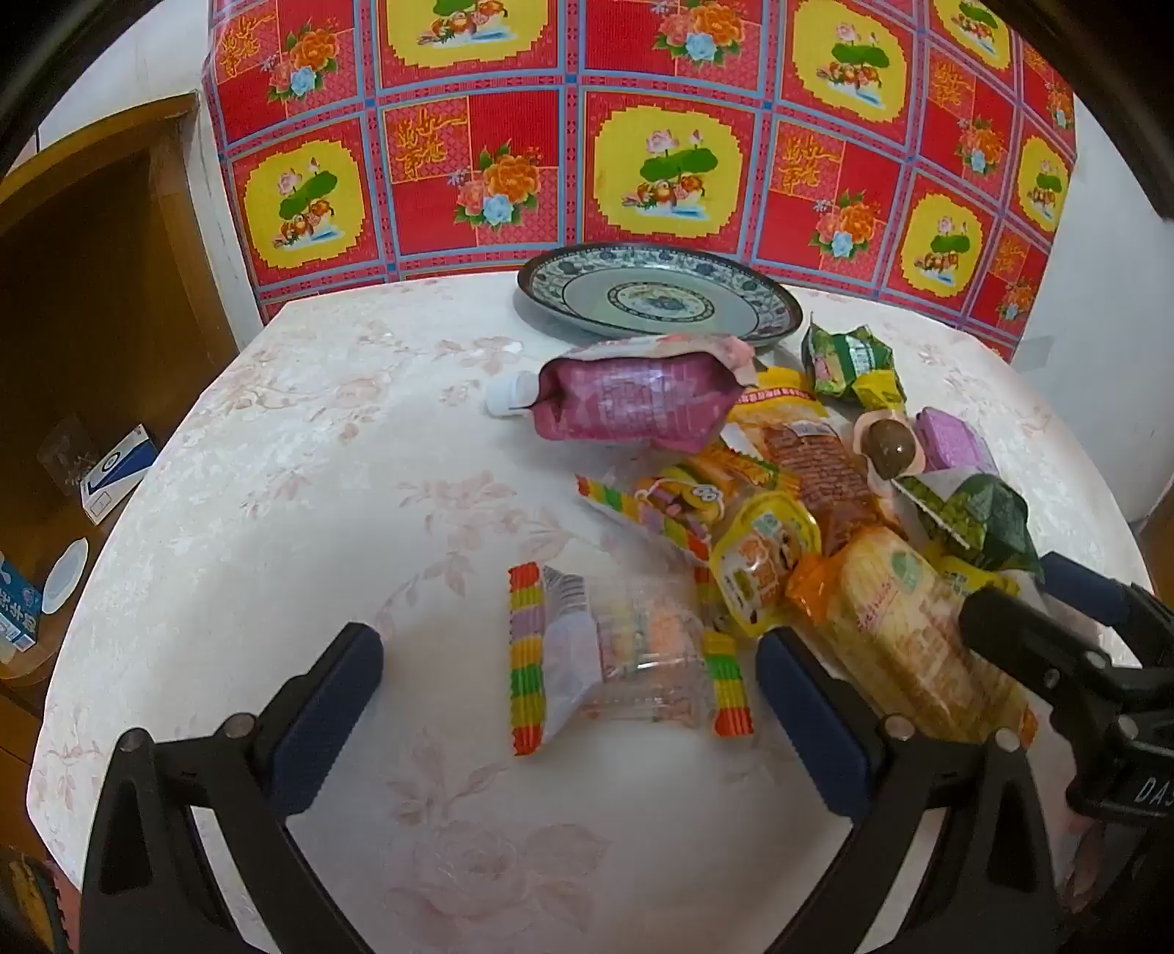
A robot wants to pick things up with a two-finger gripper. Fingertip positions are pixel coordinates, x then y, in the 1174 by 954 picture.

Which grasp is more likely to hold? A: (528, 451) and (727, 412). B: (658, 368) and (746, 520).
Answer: B

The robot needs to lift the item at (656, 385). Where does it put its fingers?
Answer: [[500, 399], [761, 454]]

